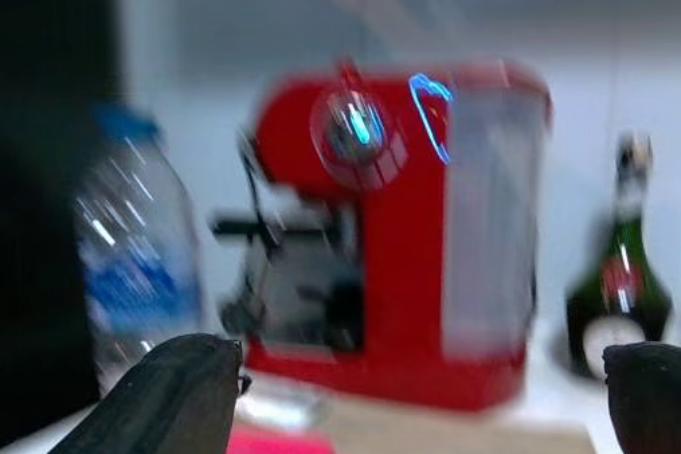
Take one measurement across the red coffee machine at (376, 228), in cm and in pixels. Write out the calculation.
Real size ≈ 25.7 cm
Opposite edges: (363, 395), (389, 69)
Apparent size = √((389 − 363)² + (395 − 69)²) = 327 px
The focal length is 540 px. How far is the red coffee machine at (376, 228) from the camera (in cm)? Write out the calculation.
Distance = focal length × real size / apparent size = 540 × 25.7 / 327 = 42.4 cm
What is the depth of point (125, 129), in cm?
27.7
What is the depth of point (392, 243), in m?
0.432
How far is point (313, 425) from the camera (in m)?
0.419
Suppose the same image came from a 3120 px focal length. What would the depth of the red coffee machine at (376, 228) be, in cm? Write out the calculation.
Distance = focal length × real size / apparent size = 3120 × 25.7 / 327 = 245.2 cm
